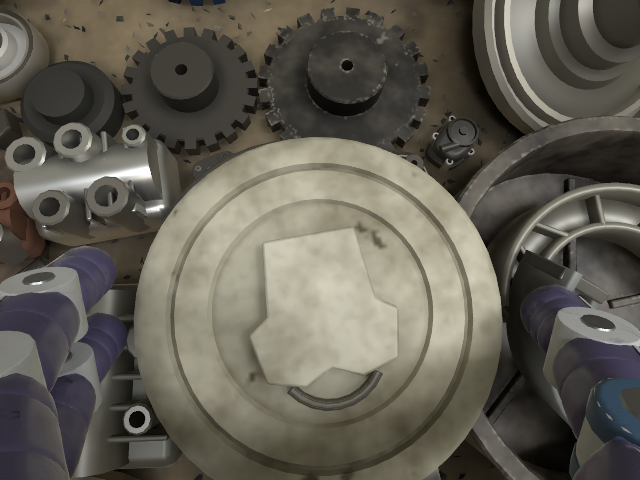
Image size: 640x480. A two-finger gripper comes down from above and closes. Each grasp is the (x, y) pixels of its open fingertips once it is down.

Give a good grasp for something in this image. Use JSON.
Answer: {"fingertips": [[138, 104], [235, 62]]}

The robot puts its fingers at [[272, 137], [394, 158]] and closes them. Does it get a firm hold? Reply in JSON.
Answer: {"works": false, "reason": "misses"}

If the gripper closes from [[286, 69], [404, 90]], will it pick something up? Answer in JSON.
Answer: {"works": true}

